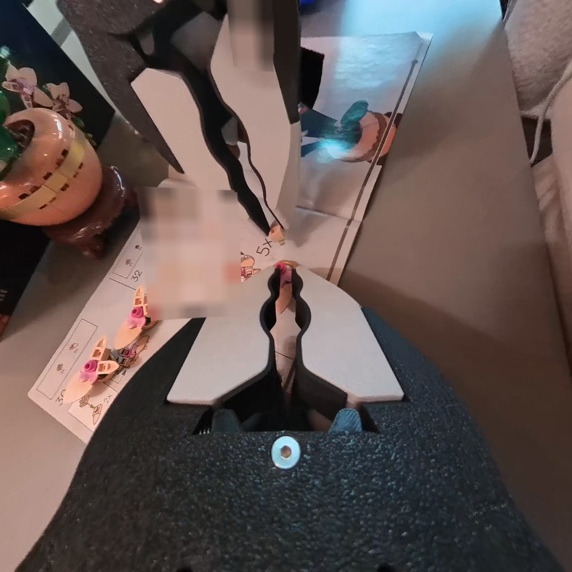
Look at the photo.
- the surface at (565, 39) to the surface at (314, 301) dist: 23.4 centimetres.
- depth reading for the surface at (314, 301): 9.9 centimetres.
- range to the surface at (391, 137): 17.9 centimetres.
- the surface at (196, 156) range from camera: 12.1 centimetres.
